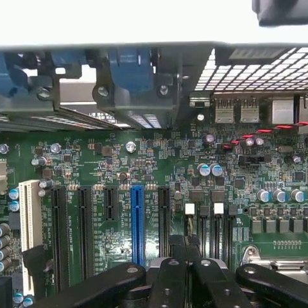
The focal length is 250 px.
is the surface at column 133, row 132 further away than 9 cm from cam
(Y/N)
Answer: Y
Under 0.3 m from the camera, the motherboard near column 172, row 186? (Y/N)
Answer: Y
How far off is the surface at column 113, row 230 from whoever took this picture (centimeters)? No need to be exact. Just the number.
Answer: 20
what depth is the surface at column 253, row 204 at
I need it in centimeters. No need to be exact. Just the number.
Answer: 19
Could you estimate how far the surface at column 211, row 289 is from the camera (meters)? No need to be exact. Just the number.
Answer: 0.08
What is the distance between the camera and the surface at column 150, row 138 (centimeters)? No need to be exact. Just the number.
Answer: 20
